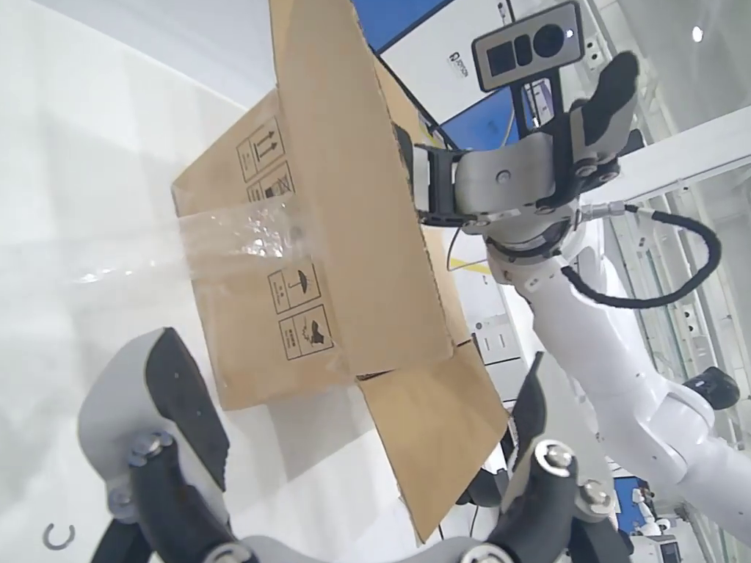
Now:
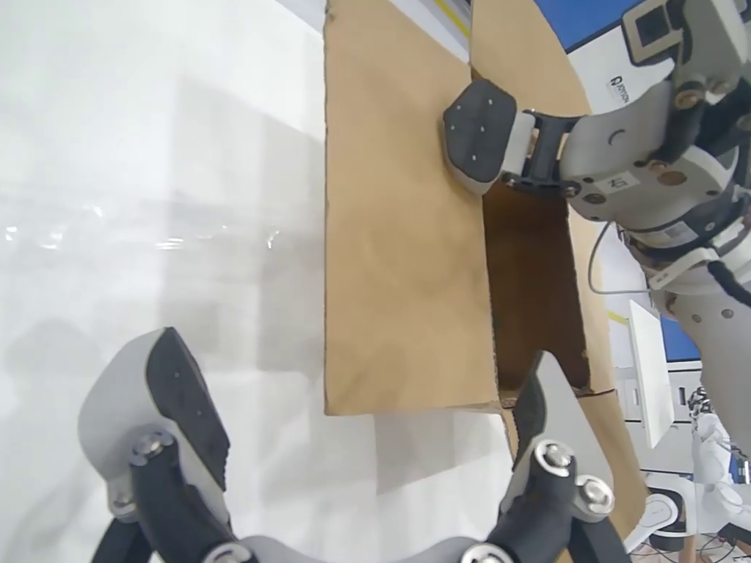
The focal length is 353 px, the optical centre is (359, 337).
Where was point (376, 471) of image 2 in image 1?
[282, 461]
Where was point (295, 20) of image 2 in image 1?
[106, 39]
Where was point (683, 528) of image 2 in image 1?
hidden
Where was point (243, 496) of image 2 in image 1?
hidden
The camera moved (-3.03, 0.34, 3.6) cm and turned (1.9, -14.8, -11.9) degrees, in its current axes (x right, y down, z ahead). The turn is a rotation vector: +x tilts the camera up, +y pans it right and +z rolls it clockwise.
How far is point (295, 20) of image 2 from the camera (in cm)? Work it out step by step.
In image 1: (106, 39)
Lens distortion: too large to triangulate
Depth ≈ 34.4 cm
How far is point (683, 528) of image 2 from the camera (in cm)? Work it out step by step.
In image 1: hidden, so can't triangulate
Depth ≈ 144.8 cm
